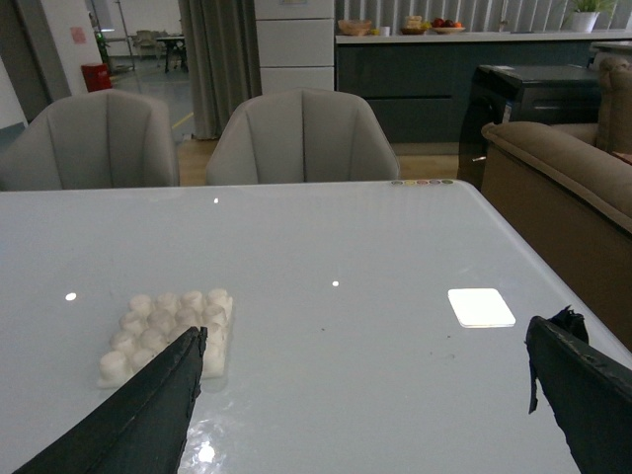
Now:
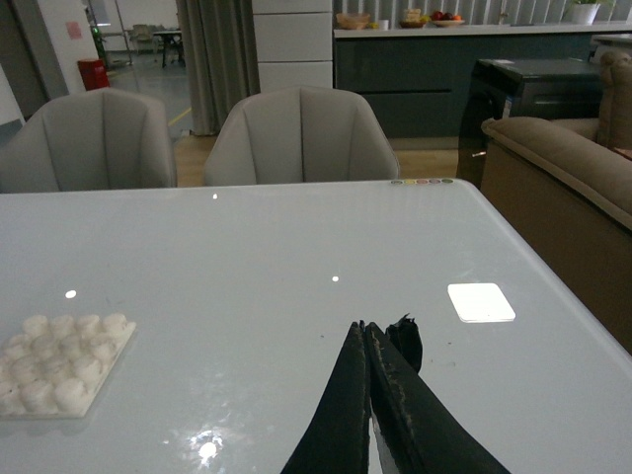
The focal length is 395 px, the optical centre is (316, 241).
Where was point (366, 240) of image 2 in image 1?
[367, 238]
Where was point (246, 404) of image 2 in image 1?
[247, 394]
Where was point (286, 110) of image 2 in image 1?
[288, 111]
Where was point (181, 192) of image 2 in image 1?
[183, 191]
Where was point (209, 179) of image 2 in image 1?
[212, 178]
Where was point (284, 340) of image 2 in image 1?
[286, 333]
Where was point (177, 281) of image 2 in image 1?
[179, 276]
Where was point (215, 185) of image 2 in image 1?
[218, 184]
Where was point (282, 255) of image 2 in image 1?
[284, 252]
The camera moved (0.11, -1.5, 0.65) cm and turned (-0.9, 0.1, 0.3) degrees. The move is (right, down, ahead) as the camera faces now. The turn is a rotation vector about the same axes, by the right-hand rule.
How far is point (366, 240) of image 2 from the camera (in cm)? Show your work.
In image 1: (367, 238)
Lens distortion: small
Without the rotation = (367, 238) rotated by (0.9, -0.1, -0.3) degrees = (366, 232)
Parallax in y = 232 − 240 = -8 px, too small to triangulate
Depth by eye ≈ 68.4 cm
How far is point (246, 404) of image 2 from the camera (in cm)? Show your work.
In image 1: (247, 394)
Lens distortion: small
Without the rotation = (247, 394) rotated by (0.9, -0.1, -0.3) degrees = (247, 387)
Parallax in y = 387 − 404 = -17 px
Pixels from centre = 387 − 241 = 146 px
Depth = (focal length × move down − pixels from centre × move ahead) ÷ parallax = (395 × (-1.5) − 146 × 0.65) ÷ (-17) = (-592.5 − 94.9) ÷ (-17) = -687.4 ÷ (-17) = 40.4 cm
